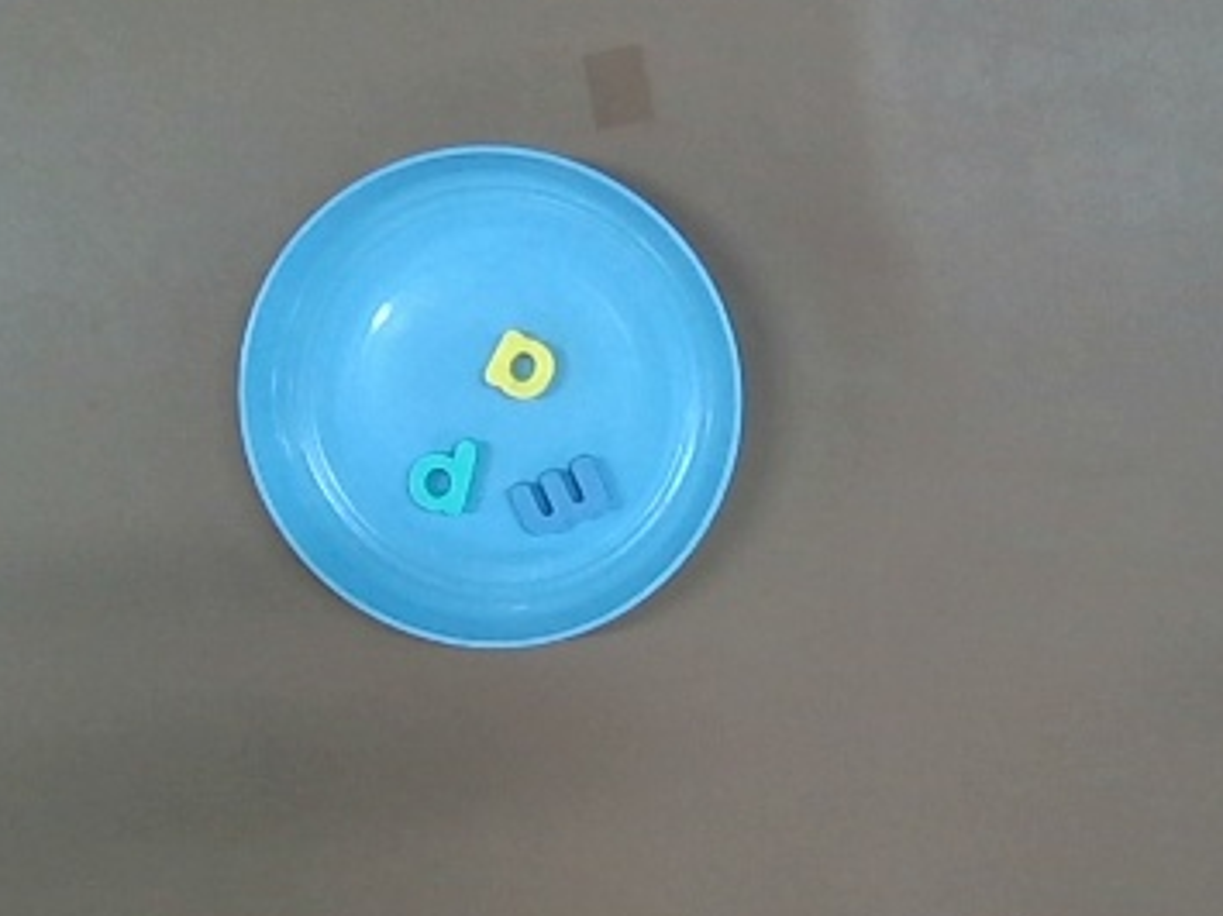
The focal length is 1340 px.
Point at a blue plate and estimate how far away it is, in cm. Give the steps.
Position in the image: (487, 494)
Edge pixels: (242, 396), (742, 396)
Size in pixels = 742 - 242 = 500 px
True size ≈ 19.7 cm
Depth = focal length · true size / size in pixels = 1340 · 19.7 / 500 = 52.8 cm
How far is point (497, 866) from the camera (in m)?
0.57
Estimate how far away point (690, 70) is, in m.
0.53
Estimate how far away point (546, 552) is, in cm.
55.0
